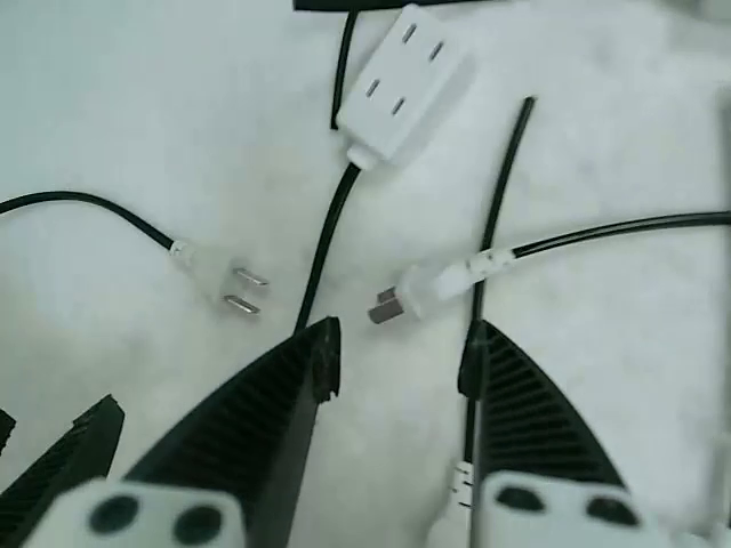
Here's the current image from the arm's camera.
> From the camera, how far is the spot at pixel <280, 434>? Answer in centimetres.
10cm
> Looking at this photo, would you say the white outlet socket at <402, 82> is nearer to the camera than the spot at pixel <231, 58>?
Yes
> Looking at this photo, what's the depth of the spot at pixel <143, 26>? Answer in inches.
10in
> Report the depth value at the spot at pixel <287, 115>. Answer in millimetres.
223mm
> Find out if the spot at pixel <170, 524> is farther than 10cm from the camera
No
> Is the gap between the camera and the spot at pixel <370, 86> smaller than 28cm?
Yes
